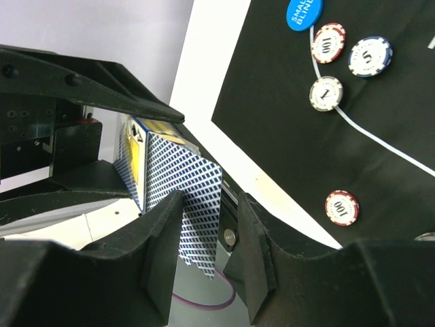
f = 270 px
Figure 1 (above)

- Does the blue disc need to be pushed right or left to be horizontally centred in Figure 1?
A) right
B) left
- B) left
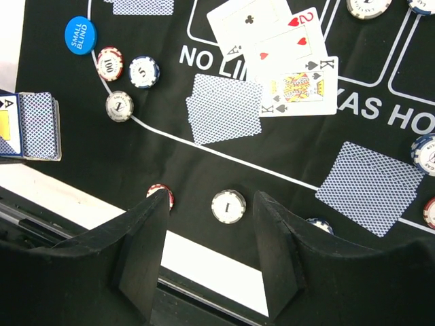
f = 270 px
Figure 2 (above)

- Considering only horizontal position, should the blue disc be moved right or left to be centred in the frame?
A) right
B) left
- A) right
